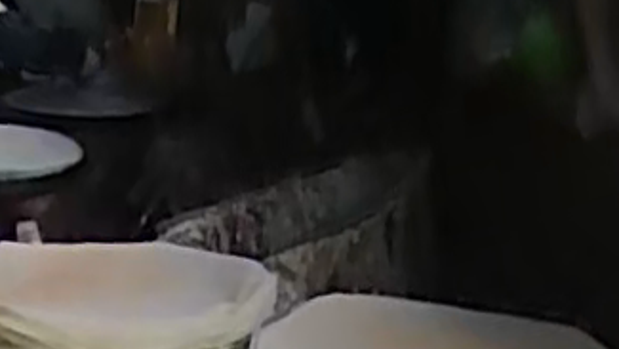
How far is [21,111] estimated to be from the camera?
2.698m

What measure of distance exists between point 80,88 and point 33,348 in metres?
1.569

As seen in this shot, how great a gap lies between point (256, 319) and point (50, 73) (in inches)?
65.06

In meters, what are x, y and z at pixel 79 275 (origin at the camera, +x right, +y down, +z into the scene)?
(-0.264, 0.116, 1.374)

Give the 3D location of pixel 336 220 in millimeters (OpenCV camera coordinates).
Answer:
(45, 77, 2021)

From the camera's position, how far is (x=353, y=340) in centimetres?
116.2

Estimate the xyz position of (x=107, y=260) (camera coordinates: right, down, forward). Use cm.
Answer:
(-23.8, 10.1, 141.2)

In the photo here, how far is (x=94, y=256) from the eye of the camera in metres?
1.417

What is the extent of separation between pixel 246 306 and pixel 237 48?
3.512 ft

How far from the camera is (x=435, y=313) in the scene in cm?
127.9

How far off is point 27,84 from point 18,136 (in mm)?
258

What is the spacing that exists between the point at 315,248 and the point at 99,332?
52.2 cm

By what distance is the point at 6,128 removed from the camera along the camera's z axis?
2565mm

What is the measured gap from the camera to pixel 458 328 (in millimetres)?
1239

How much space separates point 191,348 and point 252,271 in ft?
0.638

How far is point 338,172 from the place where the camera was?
1.985 meters

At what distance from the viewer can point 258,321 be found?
3.971ft

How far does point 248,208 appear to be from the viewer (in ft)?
6.360
